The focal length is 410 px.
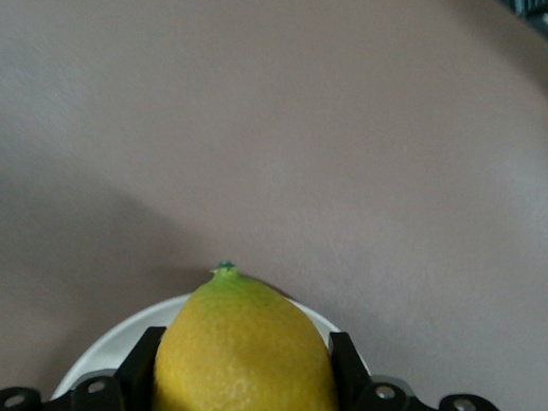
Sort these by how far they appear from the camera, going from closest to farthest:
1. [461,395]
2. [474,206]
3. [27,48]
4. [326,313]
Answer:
1. [461,395]
2. [27,48]
3. [326,313]
4. [474,206]

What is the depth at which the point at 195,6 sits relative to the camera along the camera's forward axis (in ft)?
0.80

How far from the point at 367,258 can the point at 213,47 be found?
166 millimetres

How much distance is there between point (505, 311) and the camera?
0.30m

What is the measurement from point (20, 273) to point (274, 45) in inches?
7.83

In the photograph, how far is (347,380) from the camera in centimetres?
12.4

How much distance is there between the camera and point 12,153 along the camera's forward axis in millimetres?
223

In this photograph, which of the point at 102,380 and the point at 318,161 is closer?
the point at 102,380

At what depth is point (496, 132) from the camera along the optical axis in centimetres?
29.5

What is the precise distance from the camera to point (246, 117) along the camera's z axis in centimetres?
25.2

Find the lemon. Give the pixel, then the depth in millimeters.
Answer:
(244, 371), 111 millimeters

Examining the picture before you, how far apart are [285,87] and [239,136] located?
43 mm

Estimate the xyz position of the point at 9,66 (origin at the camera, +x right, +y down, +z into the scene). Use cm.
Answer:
(-14.4, -7.6, 22.2)

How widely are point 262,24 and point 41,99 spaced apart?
0.14 m

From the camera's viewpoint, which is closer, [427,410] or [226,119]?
[427,410]

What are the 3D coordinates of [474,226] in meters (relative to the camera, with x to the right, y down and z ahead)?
(0.143, 0.015, 0.292)

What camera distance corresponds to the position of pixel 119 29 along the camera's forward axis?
234 millimetres

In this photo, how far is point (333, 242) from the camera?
0.27 m
